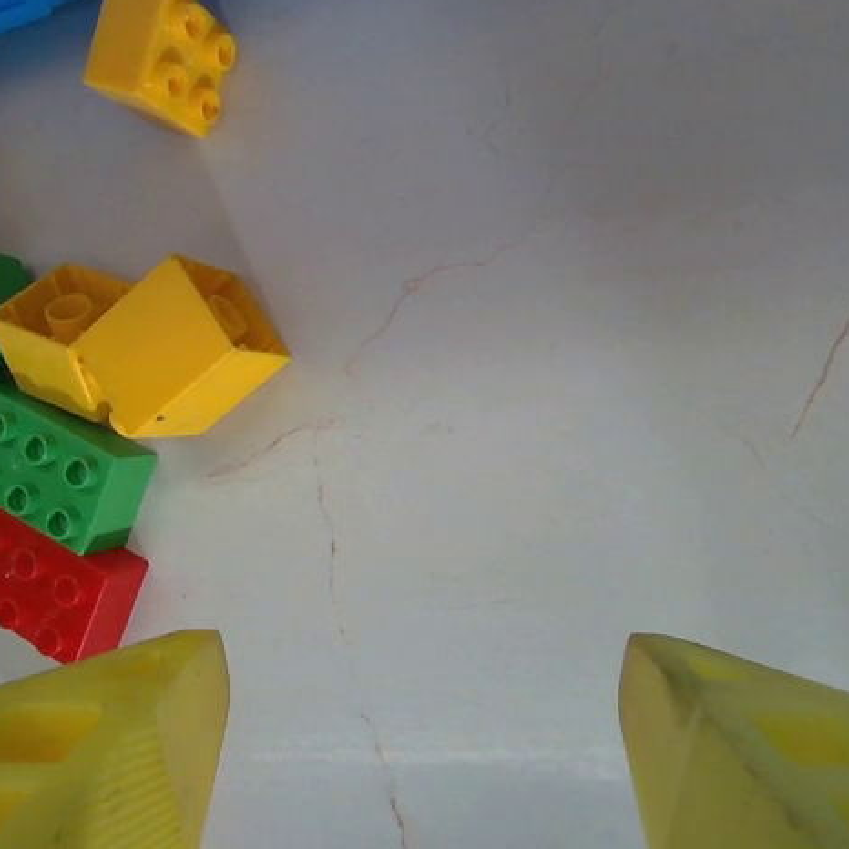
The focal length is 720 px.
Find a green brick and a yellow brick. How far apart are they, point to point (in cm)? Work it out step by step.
Green brick: pixel (68, 476), depth ≈ 20.1 cm
Yellow brick: pixel (161, 55), depth ≈ 18.8 cm
Gap across the image ≈ 11.7 cm
Depth gap = 20.1 - 18.8 = 1.3 cm
Total distance = √(gap across the image² + depth gap²) = √(11.7² + 1.3²) = 11.8 cm
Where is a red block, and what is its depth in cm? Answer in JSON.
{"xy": [64, 602], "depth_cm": 20.1}
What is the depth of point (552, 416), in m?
0.184
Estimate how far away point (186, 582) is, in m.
0.215
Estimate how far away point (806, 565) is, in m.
0.167
